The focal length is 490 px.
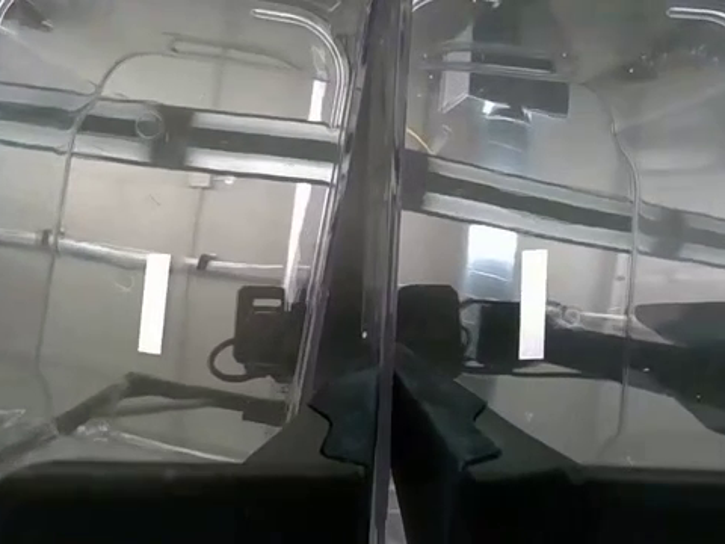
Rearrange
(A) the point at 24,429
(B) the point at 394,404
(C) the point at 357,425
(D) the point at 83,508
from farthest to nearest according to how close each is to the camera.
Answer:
(A) the point at 24,429
(B) the point at 394,404
(C) the point at 357,425
(D) the point at 83,508

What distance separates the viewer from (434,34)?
0.185 metres

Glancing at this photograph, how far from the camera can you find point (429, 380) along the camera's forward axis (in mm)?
86

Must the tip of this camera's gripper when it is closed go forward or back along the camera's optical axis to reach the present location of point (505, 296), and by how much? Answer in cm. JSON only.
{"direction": "forward", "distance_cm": 7.1}

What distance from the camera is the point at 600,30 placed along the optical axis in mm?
188

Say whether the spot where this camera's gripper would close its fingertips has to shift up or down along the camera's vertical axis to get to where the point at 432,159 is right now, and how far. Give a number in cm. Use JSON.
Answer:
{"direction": "up", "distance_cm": 6.0}

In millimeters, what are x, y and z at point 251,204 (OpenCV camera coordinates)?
(-42, -25, 183)

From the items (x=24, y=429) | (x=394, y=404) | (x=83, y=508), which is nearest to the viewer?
(x=83, y=508)

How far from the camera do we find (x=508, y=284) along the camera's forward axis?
18.1 cm

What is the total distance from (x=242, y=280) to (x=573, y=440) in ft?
0.437

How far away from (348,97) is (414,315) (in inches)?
3.35

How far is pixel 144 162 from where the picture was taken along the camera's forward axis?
0.601ft

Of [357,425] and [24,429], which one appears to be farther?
[24,429]

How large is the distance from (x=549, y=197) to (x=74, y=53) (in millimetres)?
191

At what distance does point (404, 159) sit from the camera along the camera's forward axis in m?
0.181

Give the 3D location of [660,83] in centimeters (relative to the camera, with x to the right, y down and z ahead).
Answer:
(11.1, -7.0, 18.8)

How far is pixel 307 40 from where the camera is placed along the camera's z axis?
0.613 feet

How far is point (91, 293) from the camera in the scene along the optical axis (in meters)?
0.182

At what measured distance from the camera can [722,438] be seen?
0.182 metres

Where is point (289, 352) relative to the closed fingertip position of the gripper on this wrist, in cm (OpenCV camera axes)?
(-3.1, 1.1, 7.0)

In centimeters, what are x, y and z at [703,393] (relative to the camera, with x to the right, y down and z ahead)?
(12.3, 4.4, 18.3)

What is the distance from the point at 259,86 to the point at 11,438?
16.6cm

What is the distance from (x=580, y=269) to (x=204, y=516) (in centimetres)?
17.5

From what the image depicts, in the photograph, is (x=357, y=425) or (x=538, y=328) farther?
(x=538, y=328)

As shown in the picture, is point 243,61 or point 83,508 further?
point 243,61

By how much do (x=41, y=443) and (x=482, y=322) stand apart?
0.568ft

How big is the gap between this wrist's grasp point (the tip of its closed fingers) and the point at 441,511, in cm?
4.6
